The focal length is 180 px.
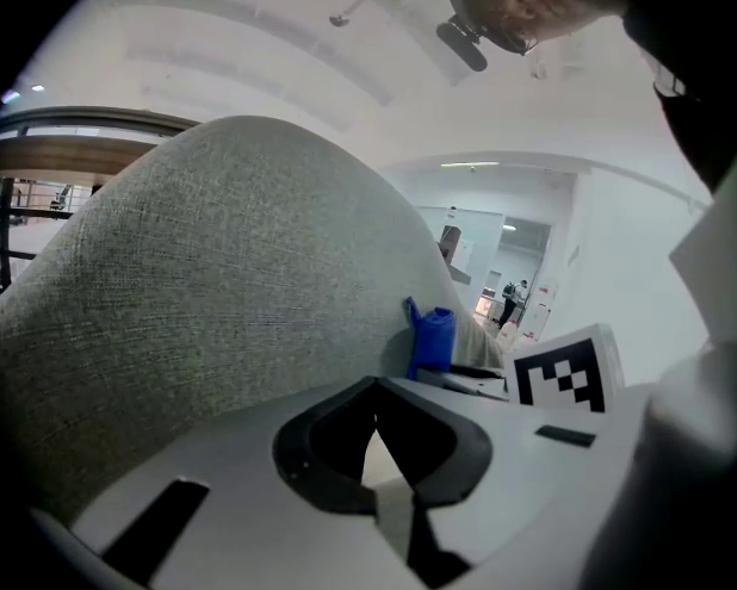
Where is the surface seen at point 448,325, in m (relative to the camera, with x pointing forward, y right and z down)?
(0.191, 0.090, 0.035)

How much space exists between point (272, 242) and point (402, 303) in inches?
5.64

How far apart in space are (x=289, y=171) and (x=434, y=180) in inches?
186.36

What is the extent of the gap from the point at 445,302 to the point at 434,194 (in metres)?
4.568

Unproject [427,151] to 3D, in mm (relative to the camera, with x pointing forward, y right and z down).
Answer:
(1883, 758, -1838)

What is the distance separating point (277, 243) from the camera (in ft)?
0.351

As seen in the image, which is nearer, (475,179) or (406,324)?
(406,324)

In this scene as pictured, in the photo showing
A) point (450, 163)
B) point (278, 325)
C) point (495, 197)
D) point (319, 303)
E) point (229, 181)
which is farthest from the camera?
point (495, 197)

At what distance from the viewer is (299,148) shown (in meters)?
0.106

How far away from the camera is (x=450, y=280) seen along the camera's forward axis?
237 millimetres

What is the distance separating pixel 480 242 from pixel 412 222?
378.0 cm

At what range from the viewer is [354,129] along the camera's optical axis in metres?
3.184

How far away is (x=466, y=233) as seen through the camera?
3.353m

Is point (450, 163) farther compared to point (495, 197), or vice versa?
point (495, 197)

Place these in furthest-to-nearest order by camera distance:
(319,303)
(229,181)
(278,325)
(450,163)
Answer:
(450,163), (319,303), (278,325), (229,181)

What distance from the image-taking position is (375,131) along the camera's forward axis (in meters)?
2.683

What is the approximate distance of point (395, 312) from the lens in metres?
0.194

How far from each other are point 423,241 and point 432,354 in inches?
5.36

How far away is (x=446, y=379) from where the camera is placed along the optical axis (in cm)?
16.0

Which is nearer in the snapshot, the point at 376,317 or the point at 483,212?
the point at 376,317

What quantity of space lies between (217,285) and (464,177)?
4.522 metres

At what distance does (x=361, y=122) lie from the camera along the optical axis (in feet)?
9.922

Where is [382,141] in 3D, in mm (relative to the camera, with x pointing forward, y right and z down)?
(2523, 234, -2648)
